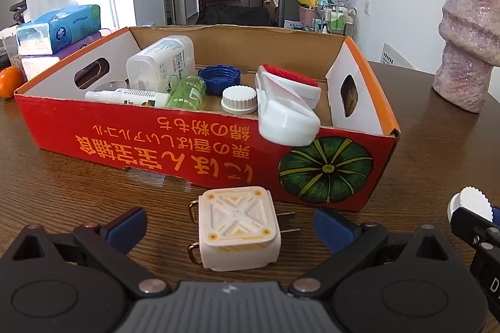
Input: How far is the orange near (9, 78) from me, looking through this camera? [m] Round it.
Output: 0.34 m
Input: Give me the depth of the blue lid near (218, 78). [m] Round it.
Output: 0.33 m
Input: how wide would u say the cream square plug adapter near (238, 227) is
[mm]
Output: 42 mm
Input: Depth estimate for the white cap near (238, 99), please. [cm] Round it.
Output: 27 cm
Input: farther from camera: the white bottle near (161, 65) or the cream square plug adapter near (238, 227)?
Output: The white bottle
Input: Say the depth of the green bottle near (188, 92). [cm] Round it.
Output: 25 cm
